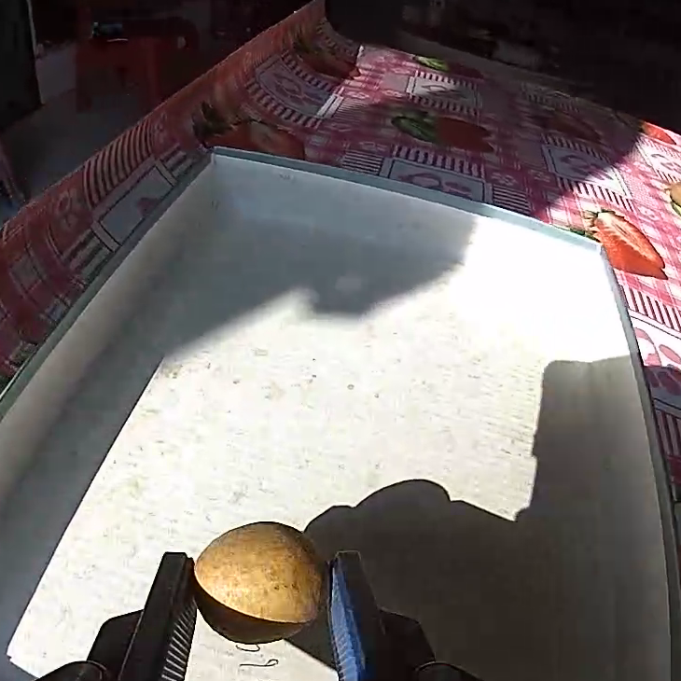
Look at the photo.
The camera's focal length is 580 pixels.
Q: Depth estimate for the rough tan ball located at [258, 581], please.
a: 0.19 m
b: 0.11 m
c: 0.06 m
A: b
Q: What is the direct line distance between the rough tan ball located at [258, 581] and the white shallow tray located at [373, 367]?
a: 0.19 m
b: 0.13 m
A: b
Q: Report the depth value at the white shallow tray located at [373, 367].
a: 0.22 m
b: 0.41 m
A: a
